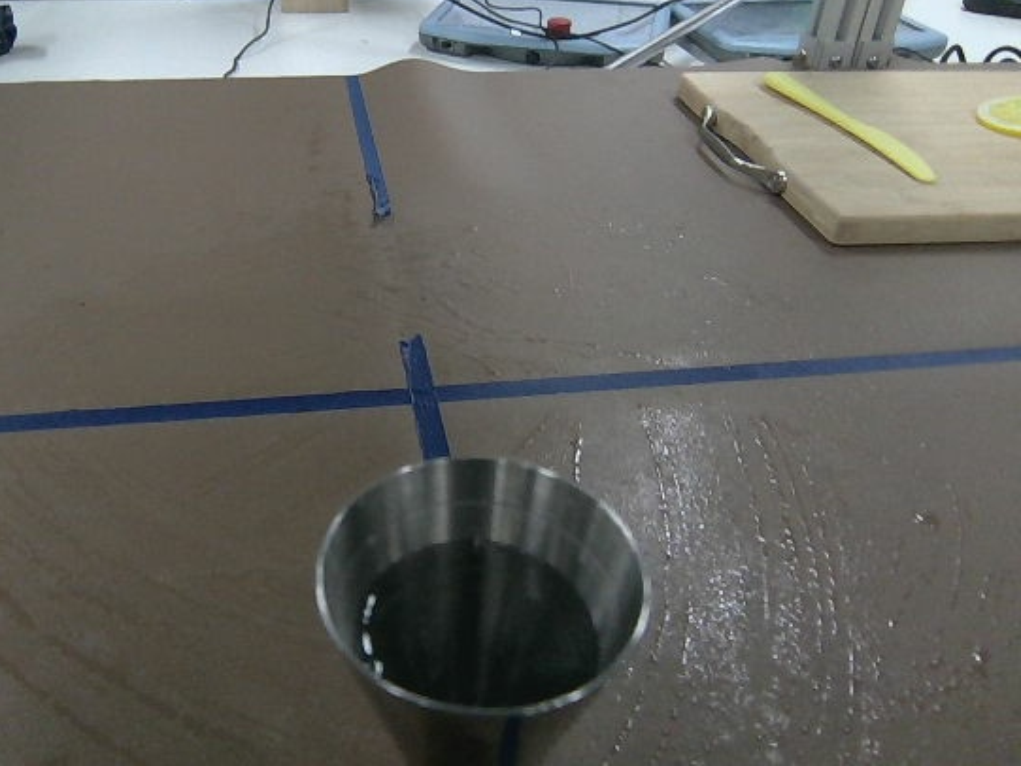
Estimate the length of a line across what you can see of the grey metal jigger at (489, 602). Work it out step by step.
Real span ≈ 4.5 cm
Opposite edges: (363, 681), (619, 522)
Span in pixels = √((619 - 363)² + (681 - 522)²) = 301 px
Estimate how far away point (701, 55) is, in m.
1.076
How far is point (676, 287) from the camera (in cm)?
41.8
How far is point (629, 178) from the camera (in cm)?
52.3
